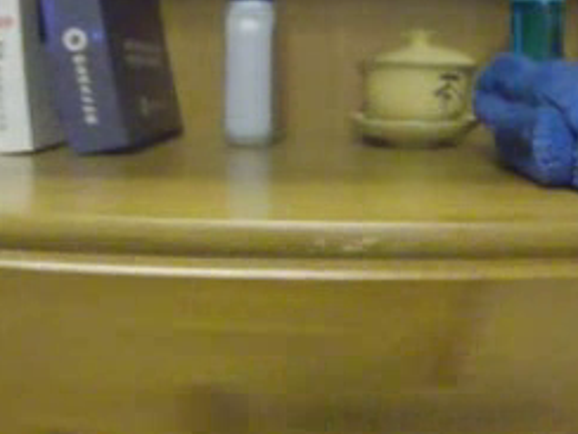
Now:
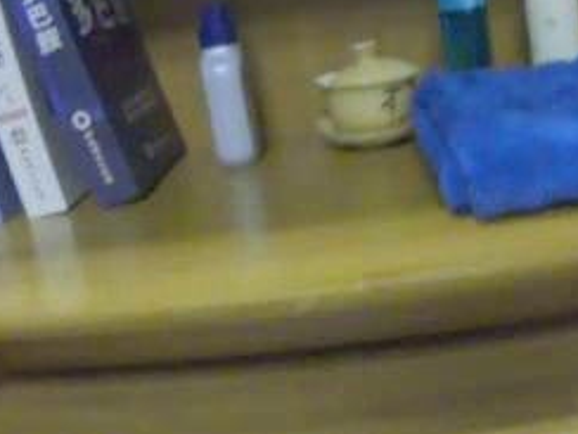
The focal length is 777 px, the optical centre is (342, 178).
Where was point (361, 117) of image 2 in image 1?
[406, 103]
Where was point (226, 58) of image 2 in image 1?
[257, 14]
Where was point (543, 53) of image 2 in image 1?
out of view
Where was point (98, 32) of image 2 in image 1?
out of view
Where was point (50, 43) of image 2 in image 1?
out of view
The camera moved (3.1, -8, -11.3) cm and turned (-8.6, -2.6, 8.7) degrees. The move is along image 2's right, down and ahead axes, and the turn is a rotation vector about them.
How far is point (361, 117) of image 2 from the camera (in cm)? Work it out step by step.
In image 1: (406, 103)
Lens distortion: too large to triangulate
Estimated depth ≈ 57.6 cm
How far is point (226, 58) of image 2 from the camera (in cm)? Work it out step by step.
In image 1: (257, 14)
Lens distortion: too large to triangulate
Estimated depth ≈ 58.2 cm
